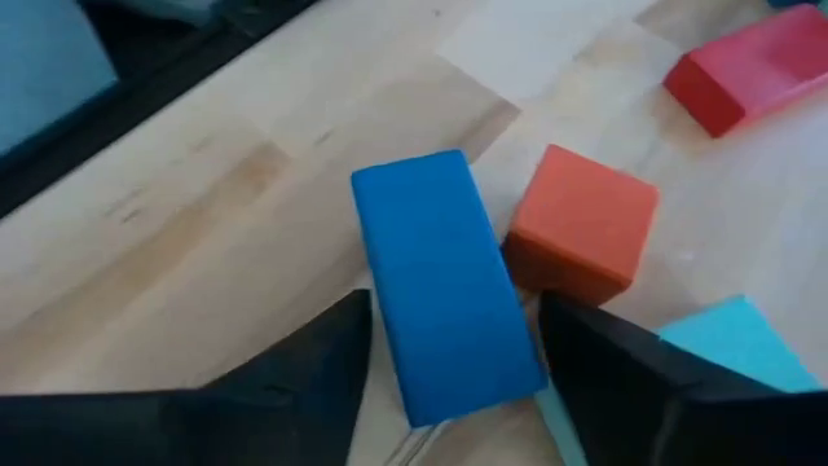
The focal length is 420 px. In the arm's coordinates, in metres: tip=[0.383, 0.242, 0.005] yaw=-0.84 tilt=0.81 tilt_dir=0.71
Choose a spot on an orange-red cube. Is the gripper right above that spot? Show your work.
Orange-red cube: at (584, 233)
Going straight down, the gripper lands at: (463, 306)
Gap right in the image ≈ 0.026 m
Gap up in the image ≈ 0.011 m
Image right, in the arm's axes = (cos(yaw), sin(yaw)) = (cos(-0.84), sin(-0.84)) = (0.667, -0.745)
Image up, in the arm's axes = (-sin(yaw), cos(yaw)) = (0.745, 0.667)
Move = gap right × image right + gap up × image up = 0.026 × (0.667, -0.745) + 0.011 × (0.745, 0.667) = (0.026, -0.012) m
New position = tip + move = (0.383, 0.242) + (0.026, -0.012) = (0.409, 0.230) m
Distance to move = √(0.026² + (-0.012)²) = 0.029 m
Lined up (within 0.02 m)? 0.029 ≥ 0.02, so no
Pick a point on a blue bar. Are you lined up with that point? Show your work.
Blue bar: at (445, 304)
Going straight down, the gripper lands at: (463, 306)
Gap right in the image ≈ -0.006 m
Gap up in the image ≈ -0.007 m
Image right, in the arm's axes = (cos(yaw), sin(yaw)) = (cos(-0.84), sin(-0.84)) = (0.667, -0.745)
Image up, in the arm's axes = (-sin(yaw), cos(yaw)) = (0.745, 0.667)
Move = gap right × image right + gap up × image up = -0.006 × (0.667, -0.745) + (-0.007) × (0.745, 0.667) = (-0.009, 0.000) m
New position = tip + move = (0.383, 0.242) + (-0.009, 0.000) = (0.374, 0.242) m
Distance to move = √((-0.009)² + 0.000²) = 0.009 m
Lined up (within 0.02 m)? 0.009 < 0.02, so yes
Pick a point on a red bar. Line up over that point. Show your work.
Red bar: at (763, 65)
Going straight down, the gripper lands at: (463, 306)
Gap right in the image ≈ 0.102 m
Gap up in the image ≈ 0.081 m
Image right, in the arm's axes = (cos(yaw), sin(yaw)) = (cos(-0.84), sin(-0.84)) = (0.667, -0.745)
Image up, in the arm's axes = (-sin(yaw), cos(yaw)) = (0.745, 0.667)
Move = gap right × image right + gap up × image up = 0.102 × (0.667, -0.745) + 0.081 × (0.745, 0.667) = (0.128, -0.022) m
New position = tip + move = (0.383, 0.242) + (0.128, -0.022) = (0.511, 0.220) m
Distance to move = √(0.128² + (-0.022)²) = 0.130 m
Lined up to begin with (within 0.02 m)? 0.130 ≥ 0.02, so no
